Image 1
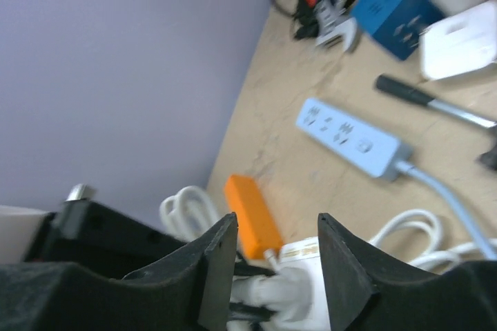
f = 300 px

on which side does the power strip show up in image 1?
Right.
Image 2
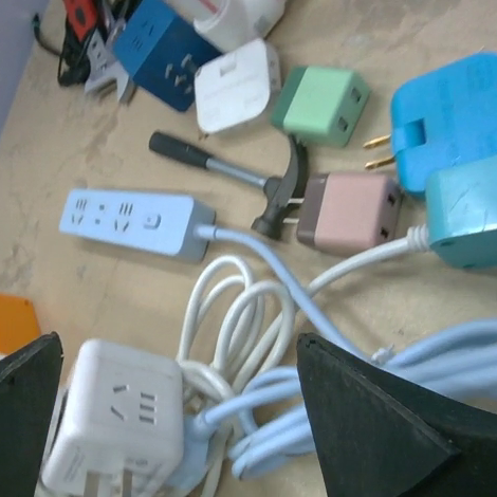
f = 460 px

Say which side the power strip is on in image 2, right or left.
Left.
